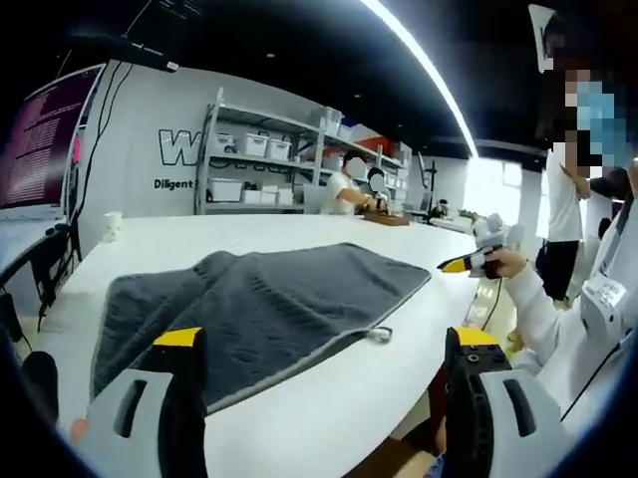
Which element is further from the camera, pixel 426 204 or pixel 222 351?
pixel 426 204

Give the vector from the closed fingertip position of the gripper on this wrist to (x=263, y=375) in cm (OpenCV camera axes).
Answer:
(-5.4, 8.1, 4.0)

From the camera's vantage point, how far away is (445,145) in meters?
4.838

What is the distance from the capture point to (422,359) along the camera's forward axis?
202 mm

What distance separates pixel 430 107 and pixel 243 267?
4.235 meters

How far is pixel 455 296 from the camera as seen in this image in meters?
0.384

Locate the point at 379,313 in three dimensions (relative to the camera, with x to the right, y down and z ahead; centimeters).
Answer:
(8.8, 11.7, 30.7)

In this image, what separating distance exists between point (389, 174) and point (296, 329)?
443.3cm

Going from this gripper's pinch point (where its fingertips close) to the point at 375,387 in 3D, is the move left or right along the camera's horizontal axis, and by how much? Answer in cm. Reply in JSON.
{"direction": "right", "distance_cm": 5.4}

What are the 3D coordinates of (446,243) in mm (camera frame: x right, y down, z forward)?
(688, 29, 1035)

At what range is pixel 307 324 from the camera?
0.260 m

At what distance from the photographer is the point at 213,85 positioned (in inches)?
80.25

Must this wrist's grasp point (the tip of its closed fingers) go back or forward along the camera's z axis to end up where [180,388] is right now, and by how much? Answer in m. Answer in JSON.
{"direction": "back", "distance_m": 0.066}

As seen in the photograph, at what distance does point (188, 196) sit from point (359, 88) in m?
3.054

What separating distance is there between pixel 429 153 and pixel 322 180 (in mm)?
4474

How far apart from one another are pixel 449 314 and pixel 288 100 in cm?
363.1

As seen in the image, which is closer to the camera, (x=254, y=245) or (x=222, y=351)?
(x=222, y=351)

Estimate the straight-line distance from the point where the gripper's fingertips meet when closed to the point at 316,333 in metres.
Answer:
0.138

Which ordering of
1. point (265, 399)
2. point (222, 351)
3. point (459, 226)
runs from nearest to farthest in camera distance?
point (265, 399) → point (222, 351) → point (459, 226)

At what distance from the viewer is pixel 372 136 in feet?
15.288

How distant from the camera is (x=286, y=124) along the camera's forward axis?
252.8 cm

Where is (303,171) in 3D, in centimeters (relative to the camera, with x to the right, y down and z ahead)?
(-32.1, -111.2, 340.5)

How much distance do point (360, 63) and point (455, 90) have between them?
1.706m

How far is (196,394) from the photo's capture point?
61 millimetres

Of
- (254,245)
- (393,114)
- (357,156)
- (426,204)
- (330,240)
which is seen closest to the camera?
(254,245)

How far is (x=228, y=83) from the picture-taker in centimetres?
217.1
